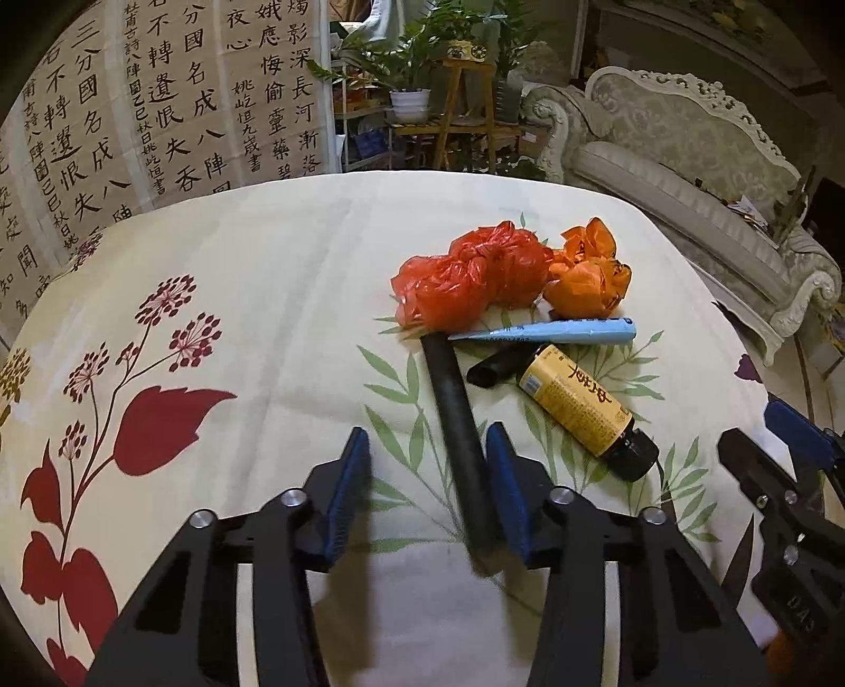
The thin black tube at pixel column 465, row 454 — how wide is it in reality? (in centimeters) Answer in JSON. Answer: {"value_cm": 1.3}
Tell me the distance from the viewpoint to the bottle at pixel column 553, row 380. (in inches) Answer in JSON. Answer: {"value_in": 4.9}
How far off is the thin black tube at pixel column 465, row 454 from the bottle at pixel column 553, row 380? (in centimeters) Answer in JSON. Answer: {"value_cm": 4.6}
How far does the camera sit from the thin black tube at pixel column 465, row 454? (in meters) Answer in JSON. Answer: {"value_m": 0.116}
